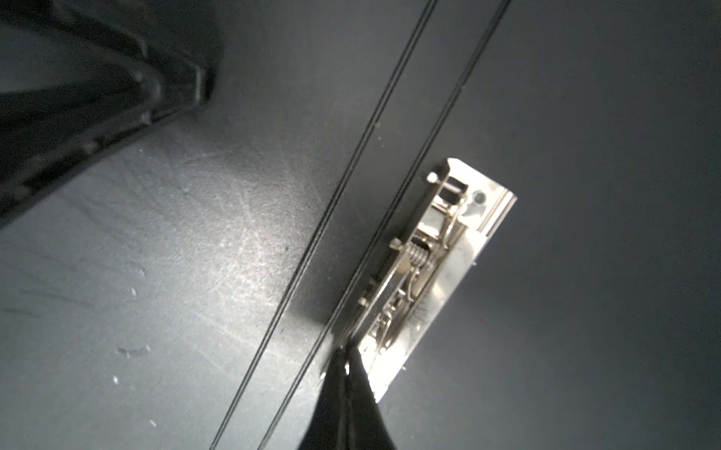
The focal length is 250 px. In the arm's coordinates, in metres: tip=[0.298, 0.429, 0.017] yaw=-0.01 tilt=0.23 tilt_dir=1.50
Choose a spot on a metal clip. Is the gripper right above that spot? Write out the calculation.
Metal clip: pixel (466, 205)
Spot straight below the gripper: (344, 345)
Gap right in the picture ~ 0.042 m
Gap up in the picture ~ 0.054 m
Picture right, in the arm's axes = (cos(yaw), sin(yaw)) = (cos(-0.01), sin(-0.01)) = (1.000, -0.010)
Picture up, in the arm's axes = (-sin(yaw), cos(yaw)) = (0.010, 1.000)
Move = gap right * picture right + gap up * picture up = 0.042 * (1.000, -0.010) + 0.054 * (0.010, 1.000) = (0.043, 0.054) m
Goal = tip + move = (0.298, 0.429) + (0.043, 0.054) = (0.341, 0.483) m
Distance to move = sqrt(0.043**2 + 0.054**2) = 0.069 m
Lined up (within 0.02 m)? 0.069 >= 0.02, so no
